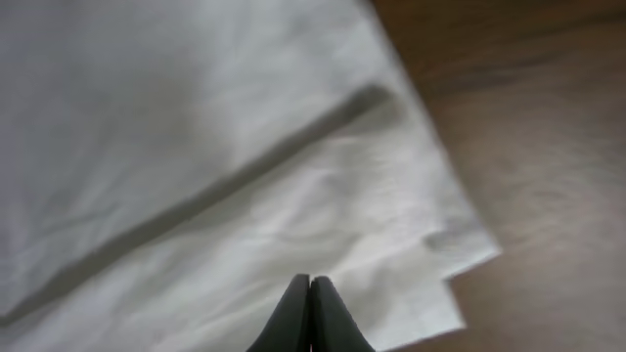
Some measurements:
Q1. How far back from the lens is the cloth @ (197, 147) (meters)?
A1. ~0.149 meters

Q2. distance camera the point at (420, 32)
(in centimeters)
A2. ~12.8 centimeters

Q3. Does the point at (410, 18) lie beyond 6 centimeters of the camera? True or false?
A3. True

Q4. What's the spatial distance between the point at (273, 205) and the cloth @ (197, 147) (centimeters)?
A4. ~4.6 centimeters

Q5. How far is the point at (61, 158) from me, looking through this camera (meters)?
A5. ~0.157 meters

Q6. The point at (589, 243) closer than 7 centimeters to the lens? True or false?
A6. False

